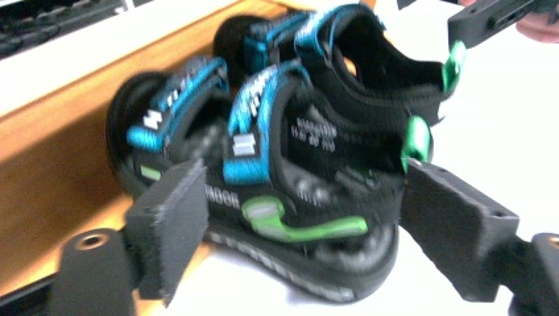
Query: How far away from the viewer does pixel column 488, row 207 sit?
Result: Somewhere near 69 mm.
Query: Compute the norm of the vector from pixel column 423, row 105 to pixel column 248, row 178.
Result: They're about 101 mm apart.
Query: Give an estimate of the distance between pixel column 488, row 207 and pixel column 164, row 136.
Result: Close to 140 mm.
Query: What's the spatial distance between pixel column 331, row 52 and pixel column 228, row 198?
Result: Looks like 97 mm.
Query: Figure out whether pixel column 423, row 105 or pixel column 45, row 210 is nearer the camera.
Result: Pixel column 423, row 105 is nearer the lens.
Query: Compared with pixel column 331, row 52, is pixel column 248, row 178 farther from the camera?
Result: No
